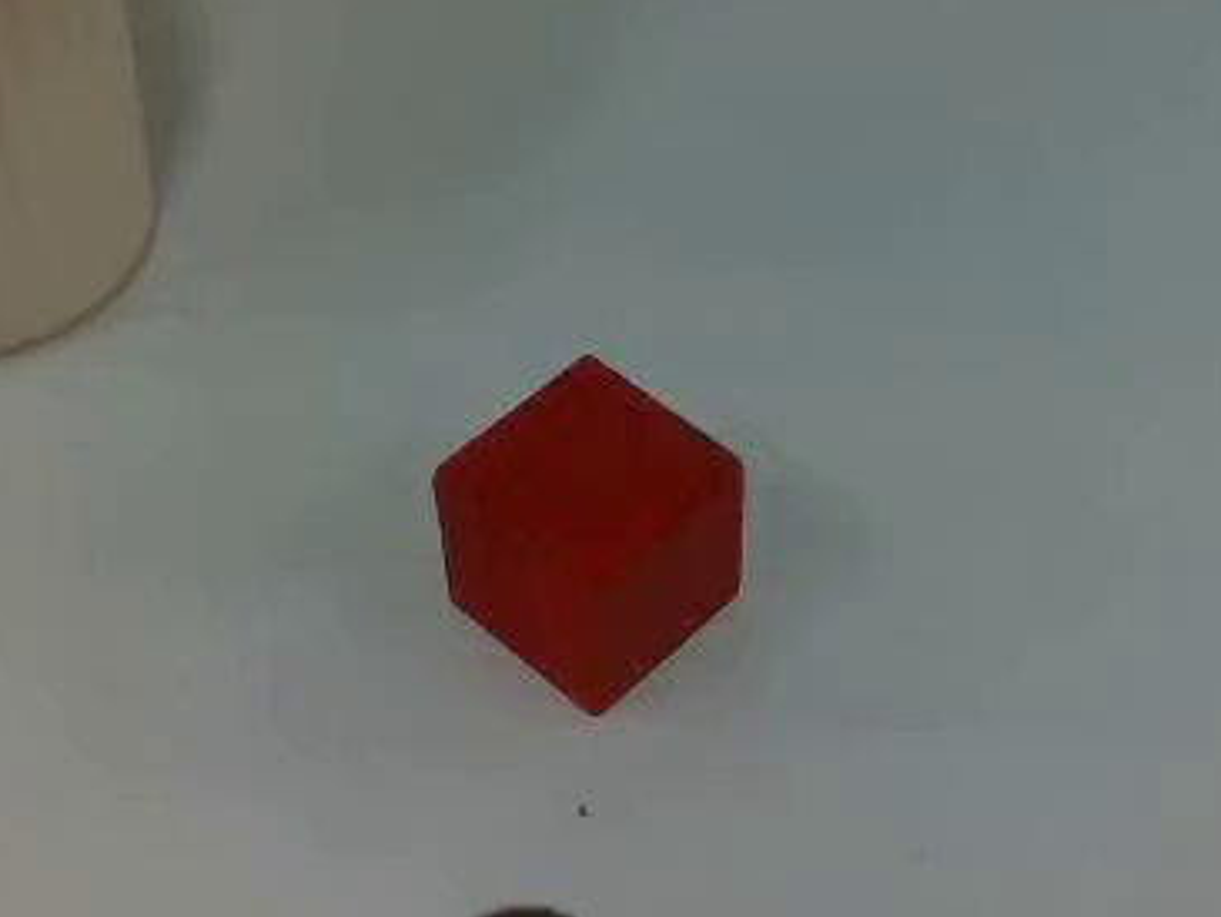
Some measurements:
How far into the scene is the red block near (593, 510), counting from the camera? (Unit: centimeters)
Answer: 43.8 cm
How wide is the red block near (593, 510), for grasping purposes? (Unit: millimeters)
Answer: 66 mm
